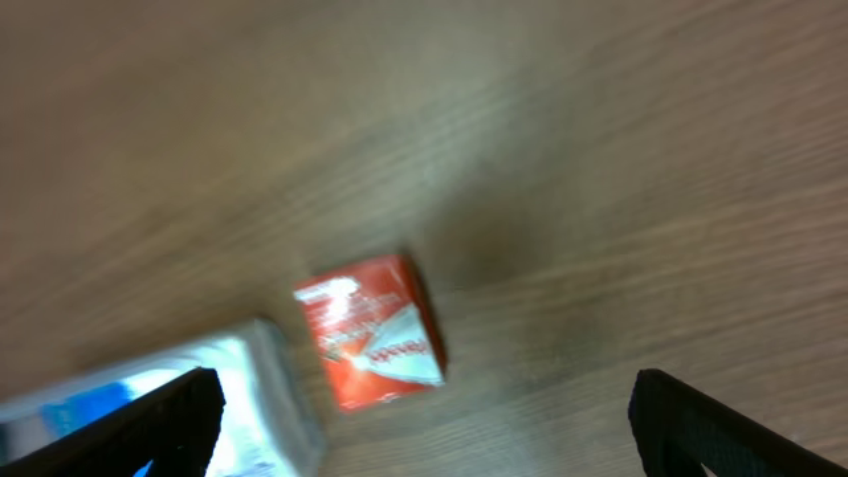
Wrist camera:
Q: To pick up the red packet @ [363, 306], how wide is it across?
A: Approx. 7 centimeters.
